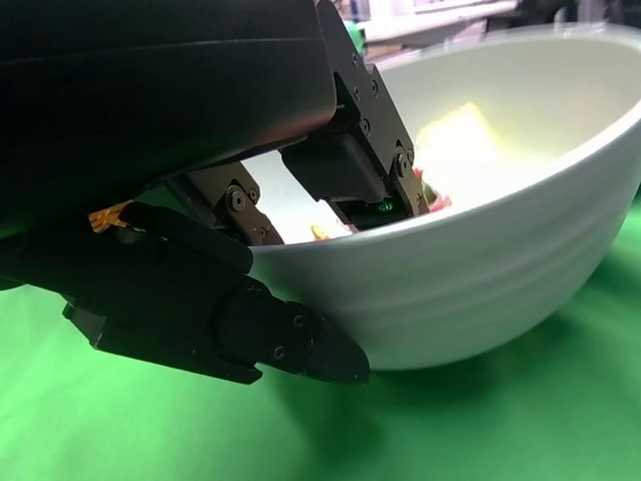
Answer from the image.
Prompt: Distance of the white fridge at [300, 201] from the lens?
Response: Not in this picture

